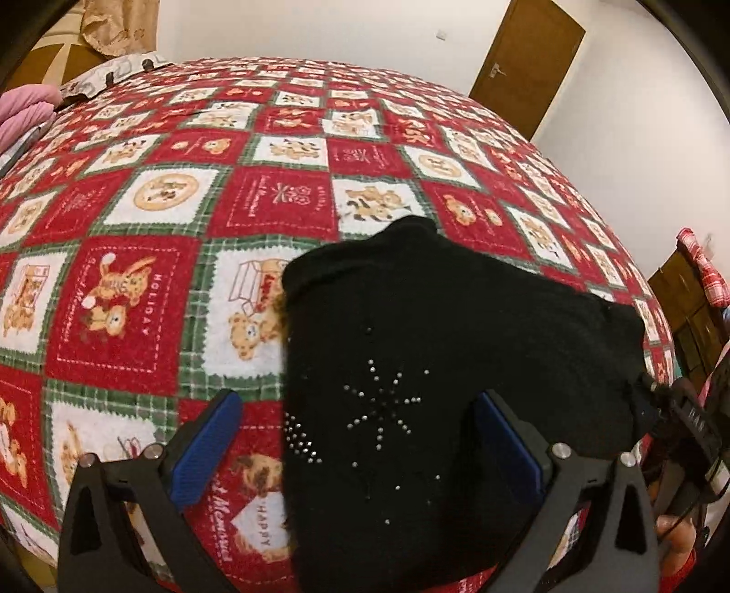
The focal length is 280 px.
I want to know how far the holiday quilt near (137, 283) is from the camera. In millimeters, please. 118
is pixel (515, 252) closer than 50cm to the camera Yes
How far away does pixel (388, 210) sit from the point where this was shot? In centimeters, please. 21
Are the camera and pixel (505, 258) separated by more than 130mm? Yes
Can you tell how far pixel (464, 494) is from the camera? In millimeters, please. 89
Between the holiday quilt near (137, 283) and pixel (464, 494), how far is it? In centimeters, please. 19
